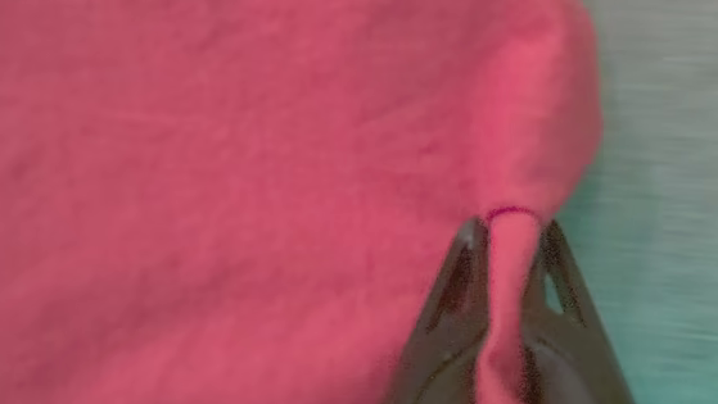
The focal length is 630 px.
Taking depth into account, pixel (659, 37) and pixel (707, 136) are 2.4 cm apart.
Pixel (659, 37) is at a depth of 11.6 cm.
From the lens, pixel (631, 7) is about 12.1 cm away.
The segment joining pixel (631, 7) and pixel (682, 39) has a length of 1.3 cm.
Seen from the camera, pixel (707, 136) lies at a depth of 10.6 cm.
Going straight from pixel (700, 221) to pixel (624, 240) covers 1.4 cm.
